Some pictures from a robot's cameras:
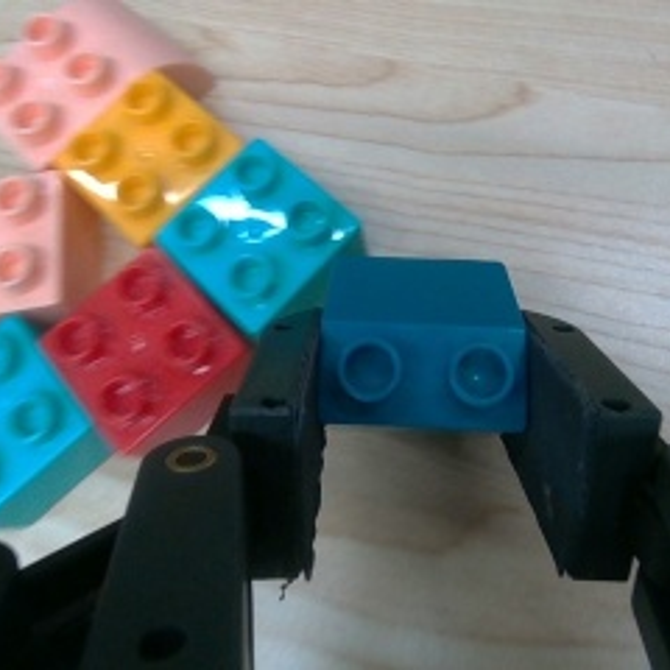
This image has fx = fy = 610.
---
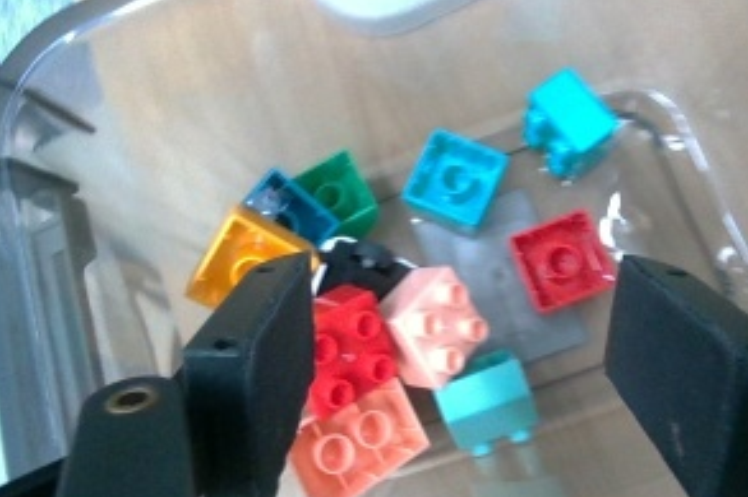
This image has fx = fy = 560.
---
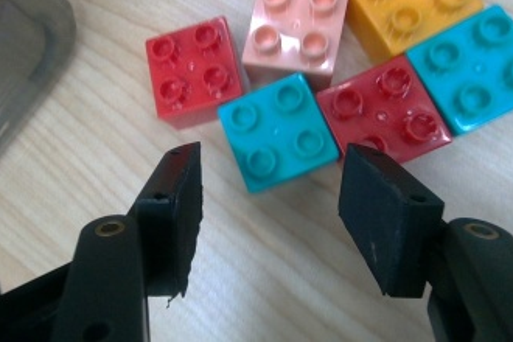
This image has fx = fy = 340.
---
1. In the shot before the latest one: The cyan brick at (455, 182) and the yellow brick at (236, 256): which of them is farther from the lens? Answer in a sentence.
Comparing the cyan brick at (455, 182) with the yellow brick at (236, 256), the object at greater depth is the cyan brick.
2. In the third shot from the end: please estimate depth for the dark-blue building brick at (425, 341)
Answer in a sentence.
The distance between the camera and the dark-blue building brick at (425, 341) comes out to 92 mm.
